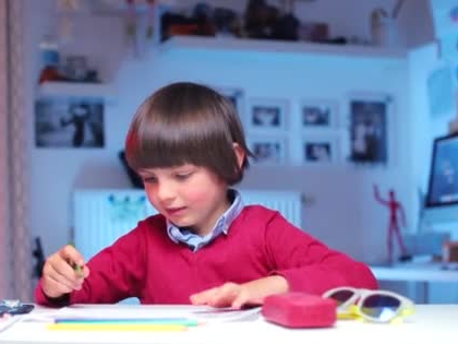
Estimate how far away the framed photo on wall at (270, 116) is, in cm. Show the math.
Opposite edges: (248, 114), (288, 114)
True size: about 17.2 cm
Size in the image = 288 - 248 = 40 px
Focal length: about 850 px
Depth = focal length * true size / size in the image = 850 * 17.2 / 40 = 365.5 cm
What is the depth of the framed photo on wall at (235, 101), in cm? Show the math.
Opposite edges: (212, 86), (242, 119)
True size: about 19.3 cm
Size in the image = sqrt((242 - 212)^2 + (119 - 86)^2) = 45 px
Depth = focal length * true size / size in the image = 850 * 19.3 / 45 = 364.6 cm
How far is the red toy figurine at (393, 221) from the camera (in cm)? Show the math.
Opposite edges: (374, 184), (392, 263)
True size: about 37.1 cm
Size in the image = sqrt((392 - 374)^2 + (263 - 184)^2) = 81 px
Depth = focal length * true size / size in the image = 850 * 37.1 / 81 = 389.3 cm
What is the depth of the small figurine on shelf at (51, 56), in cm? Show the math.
Opposite edges: (49, 35), (49, 81)
True size: about 18.2 cm
Size in the image = 81 - 35 = 46 px
Depth = focal length * true size / size in the image = 850 * 18.2 / 46 = 336.3 cm
